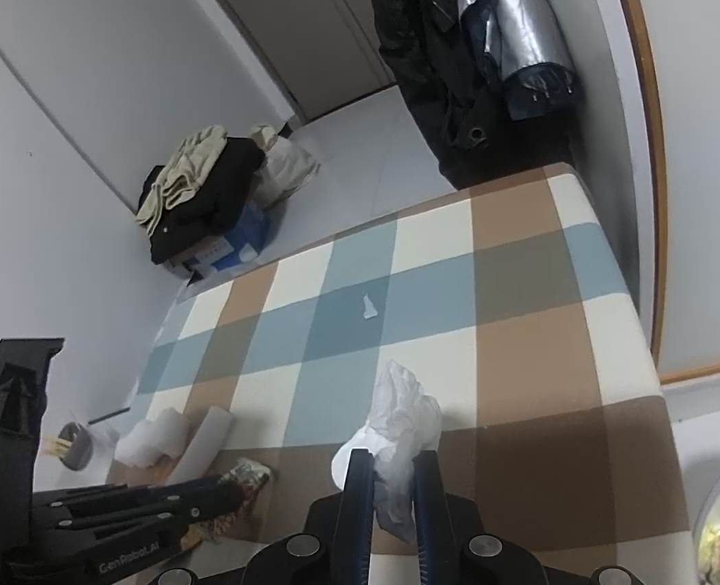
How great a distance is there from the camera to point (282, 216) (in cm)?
161.2

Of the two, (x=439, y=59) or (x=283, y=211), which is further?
(x=283, y=211)

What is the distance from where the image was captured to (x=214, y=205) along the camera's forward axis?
120.7cm

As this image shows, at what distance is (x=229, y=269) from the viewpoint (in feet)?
4.115

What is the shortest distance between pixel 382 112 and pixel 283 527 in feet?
6.664

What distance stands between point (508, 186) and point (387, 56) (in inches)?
8.44

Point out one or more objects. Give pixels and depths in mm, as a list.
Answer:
- crumpled white tissue (402, 418): 130 mm
- wrapper (252, 472): 234 mm

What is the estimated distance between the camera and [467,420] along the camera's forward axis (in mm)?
195

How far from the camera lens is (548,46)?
275mm

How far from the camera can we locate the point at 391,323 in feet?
0.883

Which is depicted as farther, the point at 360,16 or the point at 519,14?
the point at 360,16

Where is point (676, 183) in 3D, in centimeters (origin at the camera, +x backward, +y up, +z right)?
(-23.8, 9.0, 22.6)

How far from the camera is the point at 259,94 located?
2305mm

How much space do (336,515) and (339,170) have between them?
165.9 centimetres

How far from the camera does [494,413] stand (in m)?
0.190

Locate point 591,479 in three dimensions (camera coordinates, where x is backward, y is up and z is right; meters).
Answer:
(-0.143, -0.075, 0.096)

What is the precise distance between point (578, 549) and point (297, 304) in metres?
0.268

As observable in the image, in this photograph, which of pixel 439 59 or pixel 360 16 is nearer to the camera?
pixel 439 59
